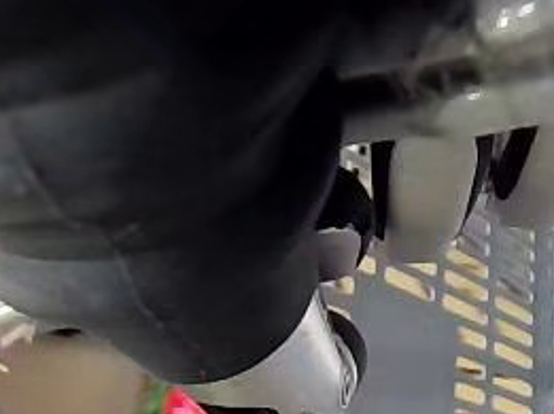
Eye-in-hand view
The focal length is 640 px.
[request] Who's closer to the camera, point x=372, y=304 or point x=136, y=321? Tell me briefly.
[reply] Point x=136, y=321, by the look of it.
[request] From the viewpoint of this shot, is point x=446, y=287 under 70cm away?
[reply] Yes
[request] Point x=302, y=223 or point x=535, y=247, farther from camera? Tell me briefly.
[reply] Farther: point x=535, y=247
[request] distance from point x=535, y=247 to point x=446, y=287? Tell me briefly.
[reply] Around 7.5cm.
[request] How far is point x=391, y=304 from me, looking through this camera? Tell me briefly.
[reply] 26.7cm or so.
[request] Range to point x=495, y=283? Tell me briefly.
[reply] About 31.5cm from the camera.
